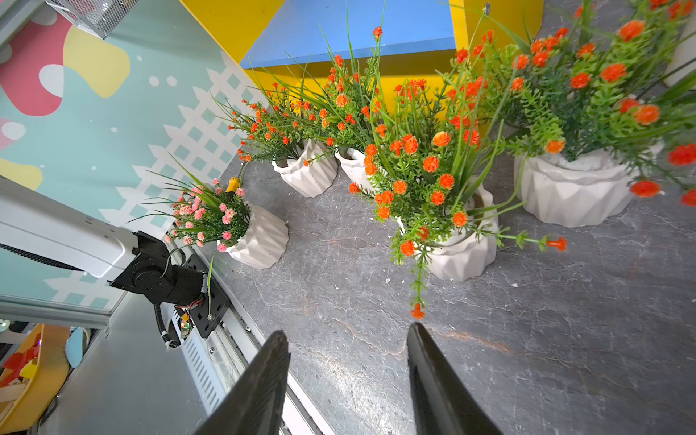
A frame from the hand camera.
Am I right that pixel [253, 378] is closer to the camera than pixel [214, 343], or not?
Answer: yes
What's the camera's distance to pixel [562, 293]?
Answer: approximately 21.8 centimeters
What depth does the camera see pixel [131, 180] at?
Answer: approximately 60.4 centimeters
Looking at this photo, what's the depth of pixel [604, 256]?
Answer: approximately 21.5 centimeters
